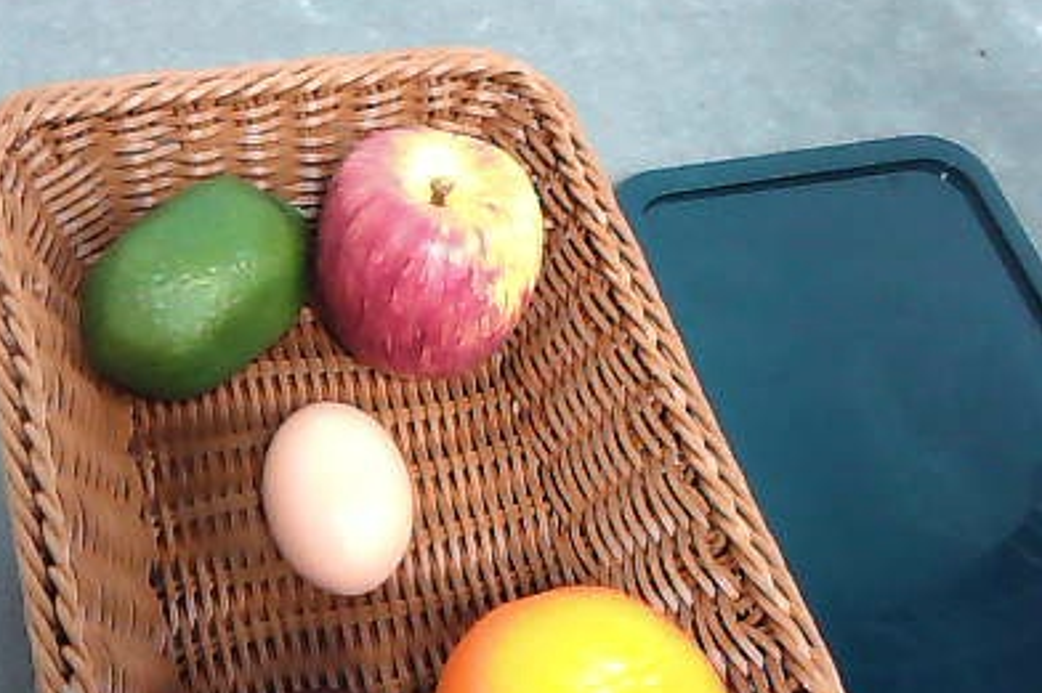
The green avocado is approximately 5cm in width.
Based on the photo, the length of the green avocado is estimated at 8cm.
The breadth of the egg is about 4cm.
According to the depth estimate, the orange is 30cm from the camera.
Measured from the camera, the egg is 34cm away.
